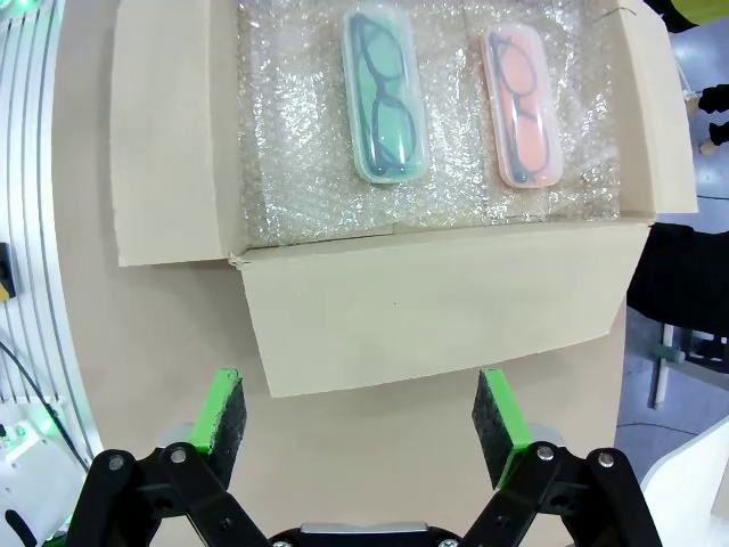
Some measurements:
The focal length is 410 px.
sensor-to-surface at (456, 198) distance	35.6 cm
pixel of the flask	no flask in this image
the surface at (260, 490) depth estimate	37.2 cm
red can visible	no
green case in view	yes
measured depth of the pink case	33.5 cm
